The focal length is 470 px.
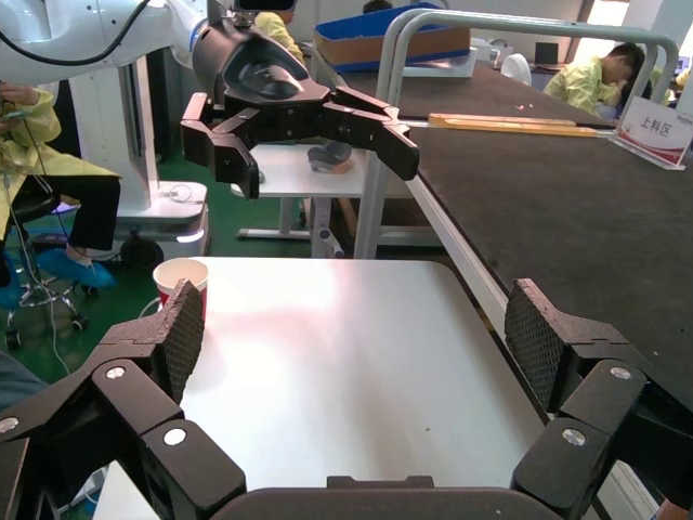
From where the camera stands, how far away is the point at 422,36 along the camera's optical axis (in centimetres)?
152.9

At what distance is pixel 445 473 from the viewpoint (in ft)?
1.93

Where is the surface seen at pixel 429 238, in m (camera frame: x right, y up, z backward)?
(0.221, 0.057, -1.289)

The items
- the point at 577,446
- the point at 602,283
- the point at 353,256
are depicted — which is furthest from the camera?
the point at 353,256

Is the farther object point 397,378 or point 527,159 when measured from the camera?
point 527,159

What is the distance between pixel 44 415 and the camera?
8.7 cm

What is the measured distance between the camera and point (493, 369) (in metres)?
0.74

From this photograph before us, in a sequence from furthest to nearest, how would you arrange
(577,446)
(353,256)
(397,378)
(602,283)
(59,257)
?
(59,257), (353,256), (397,378), (602,283), (577,446)

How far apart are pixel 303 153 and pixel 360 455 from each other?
3.874 feet

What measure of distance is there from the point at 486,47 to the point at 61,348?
13.081ft

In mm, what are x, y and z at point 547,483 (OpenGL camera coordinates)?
(30, -34, -73)

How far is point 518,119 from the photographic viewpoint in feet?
3.86

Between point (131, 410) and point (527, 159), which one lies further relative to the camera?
point (527, 159)

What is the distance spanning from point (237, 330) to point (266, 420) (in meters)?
0.19

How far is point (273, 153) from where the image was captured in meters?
1.58

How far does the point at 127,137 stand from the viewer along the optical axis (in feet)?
6.19

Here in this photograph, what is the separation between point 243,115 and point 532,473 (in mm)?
269

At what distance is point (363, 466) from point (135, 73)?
1.85m

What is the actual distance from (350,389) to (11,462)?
0.64 meters

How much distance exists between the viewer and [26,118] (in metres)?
1.48

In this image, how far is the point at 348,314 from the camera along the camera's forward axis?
0.84 m

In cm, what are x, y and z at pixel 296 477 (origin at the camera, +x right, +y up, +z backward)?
(-6.1, -26.2, -56.2)

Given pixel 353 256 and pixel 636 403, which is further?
pixel 353 256
